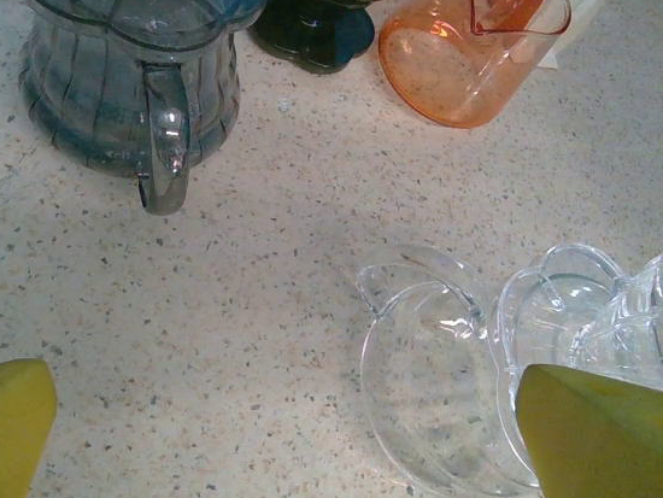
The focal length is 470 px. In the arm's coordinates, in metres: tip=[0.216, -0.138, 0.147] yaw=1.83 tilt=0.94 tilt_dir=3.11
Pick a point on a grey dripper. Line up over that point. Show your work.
Grey dripper: at (138, 7)
Where the gripper would land: (175, 405)
Offset right in the image ≈ -0.040 m
Offset up in the image ≈ 0.125 m
Image right, in the arm's axes = (cos(yaw), sin(yaw)) = (cos(1.83), sin(1.83)) = (-0.256, 0.967)
Image up, in the arm's axes = (-sin(yaw), cos(yaw)) = (-0.967, -0.256)
Move = offset right × image right + offset up × image up = -0.040 × (-0.256, 0.967) + 0.125 × (-0.967, -0.256) = (-0.111, -0.071) m
Target = tip + move = (0.216, -0.138) + (-0.111, -0.071) = (0.105, -0.209) m
Distance to move = √((-0.111)² + (-0.071)²) = 0.132 m
Lined up already (within 0.02 m)? 0.132 ≥ 0.02, so no
